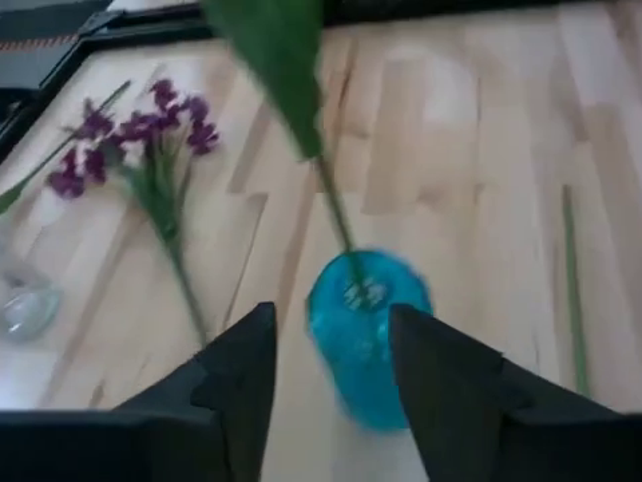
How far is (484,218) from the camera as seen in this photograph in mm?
339

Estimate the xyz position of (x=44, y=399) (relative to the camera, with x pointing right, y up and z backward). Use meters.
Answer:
(-0.207, -0.119, -0.309)

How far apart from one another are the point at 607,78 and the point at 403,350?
1.417 feet

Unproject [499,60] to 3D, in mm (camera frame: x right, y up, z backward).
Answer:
(181, 183, -451)

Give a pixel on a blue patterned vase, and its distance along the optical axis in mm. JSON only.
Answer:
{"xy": [365, 326], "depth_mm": 167}

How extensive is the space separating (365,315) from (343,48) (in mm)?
431

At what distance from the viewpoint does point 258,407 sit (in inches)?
3.15

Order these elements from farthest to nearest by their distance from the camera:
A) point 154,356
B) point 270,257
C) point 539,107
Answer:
1. point 539,107
2. point 270,257
3. point 154,356

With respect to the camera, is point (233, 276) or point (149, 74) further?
point (149, 74)

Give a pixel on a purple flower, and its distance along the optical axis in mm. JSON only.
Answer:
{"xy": [138, 134], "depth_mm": 433}

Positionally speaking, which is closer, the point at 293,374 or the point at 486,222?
the point at 293,374

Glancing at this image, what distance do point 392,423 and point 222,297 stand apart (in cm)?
15.9

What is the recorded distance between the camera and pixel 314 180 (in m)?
0.396

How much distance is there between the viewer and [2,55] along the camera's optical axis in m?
2.722

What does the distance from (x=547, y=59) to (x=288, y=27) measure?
1.365 feet

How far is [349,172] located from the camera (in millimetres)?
394

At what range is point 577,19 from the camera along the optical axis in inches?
18.43

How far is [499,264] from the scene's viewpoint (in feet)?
1.033

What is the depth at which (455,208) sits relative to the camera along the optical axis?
0.350 metres
